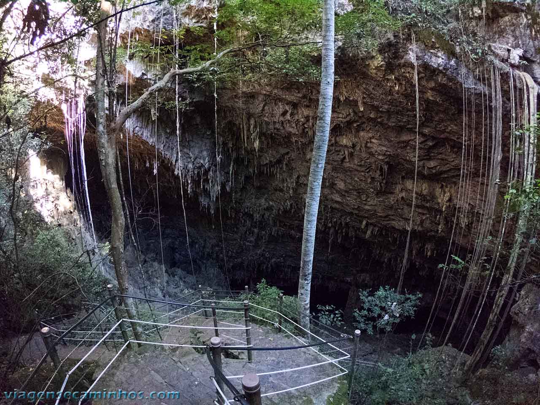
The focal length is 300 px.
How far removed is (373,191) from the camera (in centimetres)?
797

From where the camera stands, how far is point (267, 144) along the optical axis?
27.0 ft

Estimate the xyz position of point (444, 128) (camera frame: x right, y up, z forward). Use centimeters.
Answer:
(368, 156, 630)

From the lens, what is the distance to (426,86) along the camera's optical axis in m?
5.89

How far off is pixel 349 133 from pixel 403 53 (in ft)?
6.73

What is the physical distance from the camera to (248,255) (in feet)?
36.9

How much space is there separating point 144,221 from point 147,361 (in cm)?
805

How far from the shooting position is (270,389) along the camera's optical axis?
11.0 feet

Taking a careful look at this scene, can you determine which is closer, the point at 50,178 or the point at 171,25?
the point at 171,25

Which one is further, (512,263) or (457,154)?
(457,154)

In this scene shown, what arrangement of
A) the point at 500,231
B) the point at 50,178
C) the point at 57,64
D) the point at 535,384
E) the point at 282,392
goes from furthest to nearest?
the point at 50,178
the point at 57,64
the point at 500,231
the point at 535,384
the point at 282,392

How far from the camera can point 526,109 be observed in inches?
193

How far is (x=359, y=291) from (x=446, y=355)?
4448 mm

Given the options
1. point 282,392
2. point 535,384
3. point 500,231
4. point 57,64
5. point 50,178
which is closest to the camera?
point 282,392

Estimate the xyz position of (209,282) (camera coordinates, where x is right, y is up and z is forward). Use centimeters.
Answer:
(-226, -302, 1124)

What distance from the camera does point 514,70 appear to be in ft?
17.4

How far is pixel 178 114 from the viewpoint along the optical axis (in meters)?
7.95

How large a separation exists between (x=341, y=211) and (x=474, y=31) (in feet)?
16.5

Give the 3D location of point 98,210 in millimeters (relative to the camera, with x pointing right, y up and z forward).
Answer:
(-6062, -277, 10617)

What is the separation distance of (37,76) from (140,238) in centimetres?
584

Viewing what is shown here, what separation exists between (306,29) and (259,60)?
1.15 meters

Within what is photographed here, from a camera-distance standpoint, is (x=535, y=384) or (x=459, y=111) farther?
(x=459, y=111)

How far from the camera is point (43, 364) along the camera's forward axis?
4.23 m
